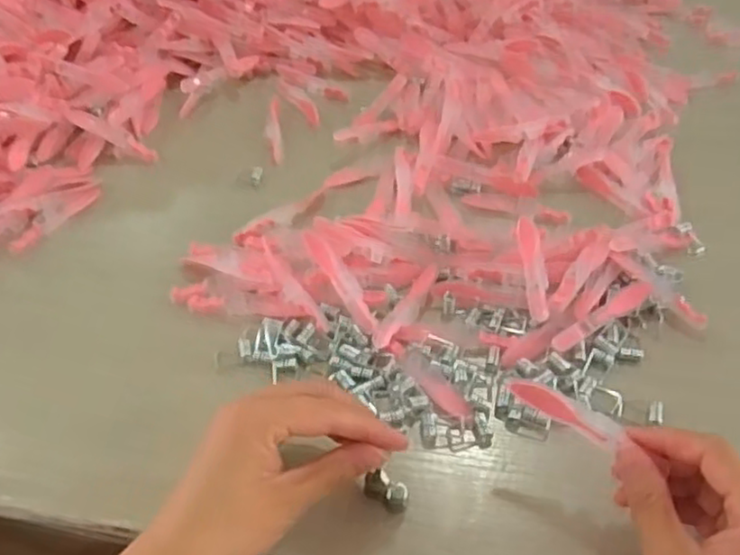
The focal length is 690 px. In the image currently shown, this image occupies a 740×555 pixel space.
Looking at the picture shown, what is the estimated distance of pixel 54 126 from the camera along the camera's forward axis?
0.547 m

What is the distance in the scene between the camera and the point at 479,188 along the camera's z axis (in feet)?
1.683

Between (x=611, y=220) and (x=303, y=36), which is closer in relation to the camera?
(x=611, y=220)

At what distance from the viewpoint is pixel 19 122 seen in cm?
53.4

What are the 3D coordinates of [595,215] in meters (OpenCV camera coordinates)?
(0.161, -0.044, 0.492)

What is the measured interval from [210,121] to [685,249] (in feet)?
1.271

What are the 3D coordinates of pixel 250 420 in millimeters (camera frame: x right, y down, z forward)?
(-53, 63, 305)

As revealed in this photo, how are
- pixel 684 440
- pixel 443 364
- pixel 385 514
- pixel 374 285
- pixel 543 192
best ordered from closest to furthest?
pixel 684 440 → pixel 385 514 → pixel 443 364 → pixel 374 285 → pixel 543 192

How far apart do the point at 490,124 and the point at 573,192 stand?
87mm

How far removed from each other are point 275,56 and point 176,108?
0.349 ft

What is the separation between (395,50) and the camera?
61.7 cm

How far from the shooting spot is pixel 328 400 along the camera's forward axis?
0.318 metres

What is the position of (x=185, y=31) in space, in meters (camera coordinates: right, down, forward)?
(-0.167, -0.222, 0.623)

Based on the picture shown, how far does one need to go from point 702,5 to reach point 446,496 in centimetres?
58.8

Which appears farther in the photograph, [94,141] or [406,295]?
[94,141]

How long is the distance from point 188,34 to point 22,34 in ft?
0.445

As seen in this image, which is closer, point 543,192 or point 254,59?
point 543,192

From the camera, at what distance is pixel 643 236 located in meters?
0.467

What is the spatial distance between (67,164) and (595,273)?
1.343 ft

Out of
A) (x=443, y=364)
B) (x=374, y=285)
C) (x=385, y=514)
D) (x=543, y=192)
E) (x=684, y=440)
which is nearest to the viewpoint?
(x=684, y=440)

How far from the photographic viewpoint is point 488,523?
35.1 cm

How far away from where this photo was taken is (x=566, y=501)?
1.159 feet

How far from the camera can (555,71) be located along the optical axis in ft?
1.986
